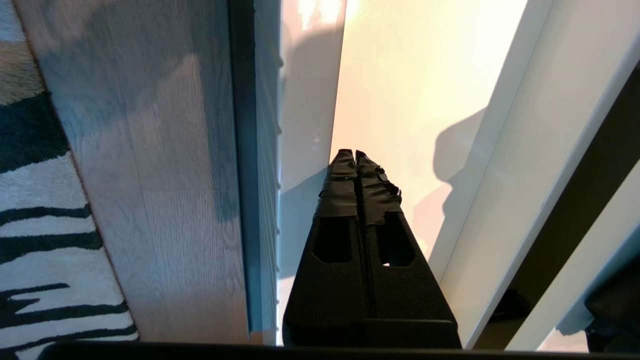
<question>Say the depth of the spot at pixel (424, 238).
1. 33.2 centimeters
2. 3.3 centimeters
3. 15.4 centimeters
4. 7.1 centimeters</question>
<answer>1.</answer>
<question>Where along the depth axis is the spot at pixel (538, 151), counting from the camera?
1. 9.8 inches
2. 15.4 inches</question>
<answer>1.</answer>
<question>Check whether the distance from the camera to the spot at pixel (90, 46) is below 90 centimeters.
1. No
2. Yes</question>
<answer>2.</answer>
